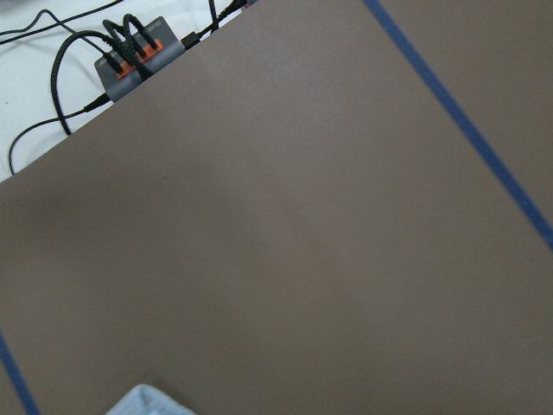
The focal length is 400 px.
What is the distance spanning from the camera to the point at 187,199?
1.044 ft

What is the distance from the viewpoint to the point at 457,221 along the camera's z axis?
0.292 m

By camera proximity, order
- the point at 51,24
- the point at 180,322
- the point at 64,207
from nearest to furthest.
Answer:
the point at 180,322, the point at 64,207, the point at 51,24

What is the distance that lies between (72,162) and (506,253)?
1.135ft

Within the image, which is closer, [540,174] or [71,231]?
[540,174]

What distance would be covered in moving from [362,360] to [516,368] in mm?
105

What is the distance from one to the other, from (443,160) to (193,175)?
193 millimetres

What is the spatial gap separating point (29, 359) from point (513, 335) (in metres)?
0.366

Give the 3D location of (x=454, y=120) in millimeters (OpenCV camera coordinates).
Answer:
(133, -65, 301)

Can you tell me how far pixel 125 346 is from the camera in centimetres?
31.0

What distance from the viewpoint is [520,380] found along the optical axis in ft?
0.896

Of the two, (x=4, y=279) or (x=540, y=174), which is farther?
(x=4, y=279)

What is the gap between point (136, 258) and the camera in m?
0.316

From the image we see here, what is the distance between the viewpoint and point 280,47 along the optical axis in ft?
1.066

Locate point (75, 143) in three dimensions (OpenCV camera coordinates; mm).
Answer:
(-170, -53, 335)

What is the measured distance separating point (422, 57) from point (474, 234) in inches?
5.56

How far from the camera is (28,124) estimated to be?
1.499ft

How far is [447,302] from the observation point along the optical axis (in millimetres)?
285

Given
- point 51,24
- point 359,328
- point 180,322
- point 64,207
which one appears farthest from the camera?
point 51,24

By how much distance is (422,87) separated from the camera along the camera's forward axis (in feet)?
1.008

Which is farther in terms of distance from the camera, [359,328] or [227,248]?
[227,248]

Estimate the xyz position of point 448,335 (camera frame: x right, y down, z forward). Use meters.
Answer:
(0.120, 0.091, 0.281)

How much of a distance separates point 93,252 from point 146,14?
0.292 metres
